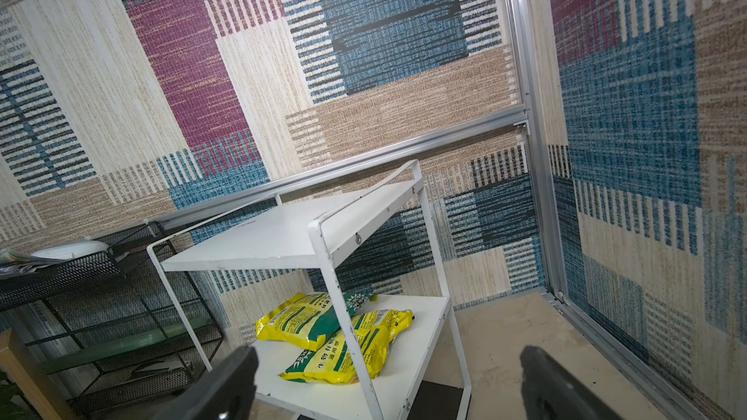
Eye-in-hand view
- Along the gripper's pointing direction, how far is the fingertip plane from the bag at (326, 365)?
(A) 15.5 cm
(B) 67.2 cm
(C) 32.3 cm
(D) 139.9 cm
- A
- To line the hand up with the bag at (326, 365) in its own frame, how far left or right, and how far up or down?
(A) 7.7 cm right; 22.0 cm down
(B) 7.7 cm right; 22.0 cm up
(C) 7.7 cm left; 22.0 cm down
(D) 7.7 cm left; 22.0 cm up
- C
